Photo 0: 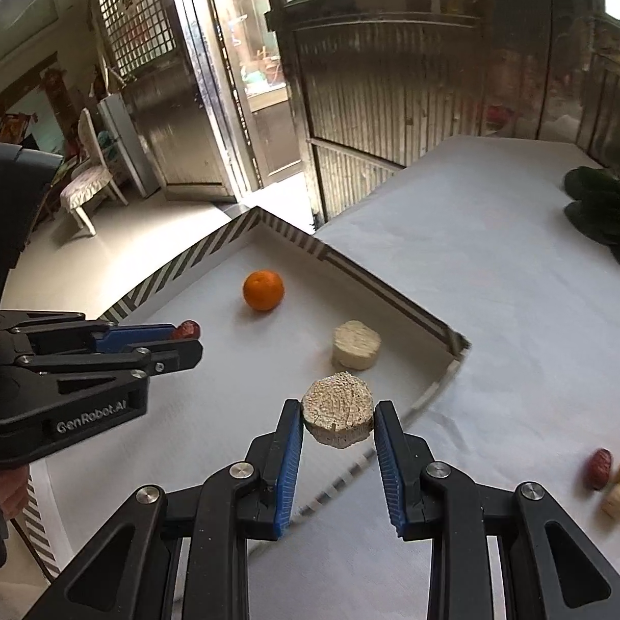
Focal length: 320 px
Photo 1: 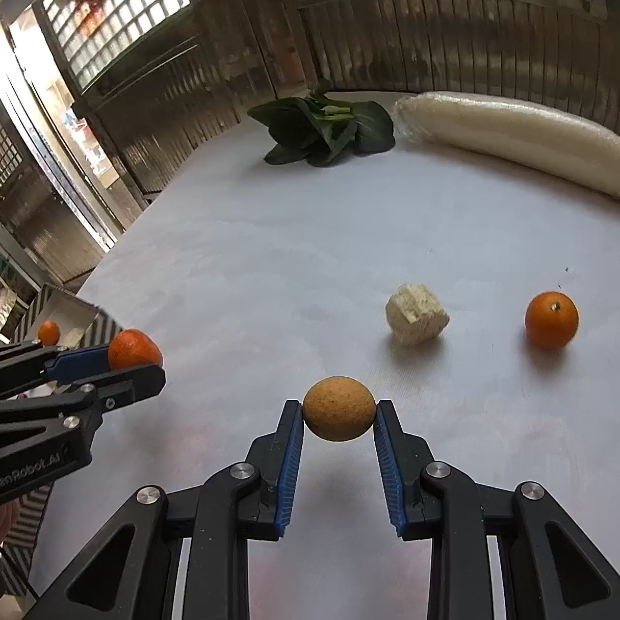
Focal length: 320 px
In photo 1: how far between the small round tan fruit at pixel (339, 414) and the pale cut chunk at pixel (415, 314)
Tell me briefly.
About 6.9cm apart.

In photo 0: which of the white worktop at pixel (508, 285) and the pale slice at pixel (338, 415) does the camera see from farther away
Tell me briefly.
The white worktop, it's more distant.

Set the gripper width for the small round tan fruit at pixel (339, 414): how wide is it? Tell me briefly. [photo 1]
It's about 2.7cm across.

